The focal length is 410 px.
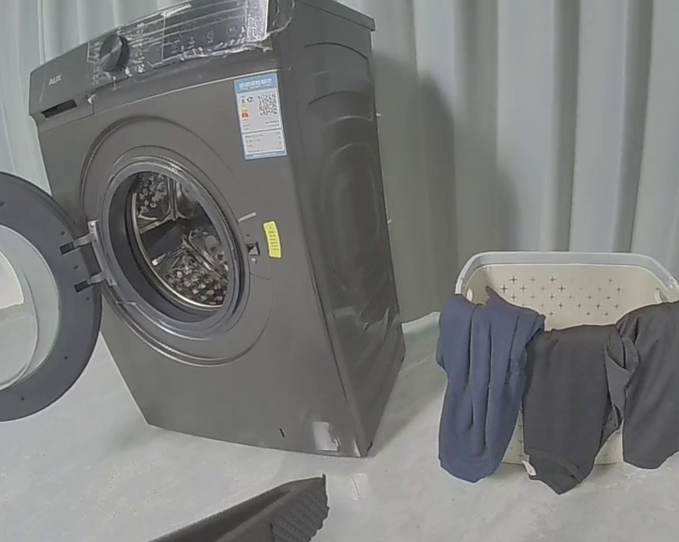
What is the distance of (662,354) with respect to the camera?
436 millimetres

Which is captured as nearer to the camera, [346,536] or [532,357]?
[532,357]

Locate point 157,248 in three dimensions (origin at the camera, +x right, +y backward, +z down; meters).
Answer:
(-0.432, -0.996, -0.052)

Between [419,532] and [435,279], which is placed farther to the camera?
[435,279]

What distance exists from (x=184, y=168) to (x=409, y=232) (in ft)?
2.095

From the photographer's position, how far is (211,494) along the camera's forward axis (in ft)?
2.690

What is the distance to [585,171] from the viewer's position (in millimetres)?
908

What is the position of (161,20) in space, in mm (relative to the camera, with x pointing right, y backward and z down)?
(-288, -572, -356)

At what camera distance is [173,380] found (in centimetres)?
89.5

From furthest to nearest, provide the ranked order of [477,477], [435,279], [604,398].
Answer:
1. [435,279]
2. [477,477]
3. [604,398]

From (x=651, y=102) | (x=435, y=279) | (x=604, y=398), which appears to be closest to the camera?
(x=604, y=398)

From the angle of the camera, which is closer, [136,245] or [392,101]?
[136,245]

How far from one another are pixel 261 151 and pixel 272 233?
11.9 centimetres

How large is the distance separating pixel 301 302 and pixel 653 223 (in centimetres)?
93.0

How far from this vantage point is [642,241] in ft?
3.012

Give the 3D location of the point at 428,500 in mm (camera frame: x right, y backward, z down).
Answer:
(136, -680, 419)

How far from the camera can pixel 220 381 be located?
833 millimetres

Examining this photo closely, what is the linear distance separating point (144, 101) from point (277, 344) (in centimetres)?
44.2

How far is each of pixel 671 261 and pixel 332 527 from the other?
3.484 ft

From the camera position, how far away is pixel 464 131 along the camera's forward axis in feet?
3.108

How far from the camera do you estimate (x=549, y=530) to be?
0.544 m

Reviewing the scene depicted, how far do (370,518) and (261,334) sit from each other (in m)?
0.375

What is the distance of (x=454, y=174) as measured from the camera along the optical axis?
0.985 m
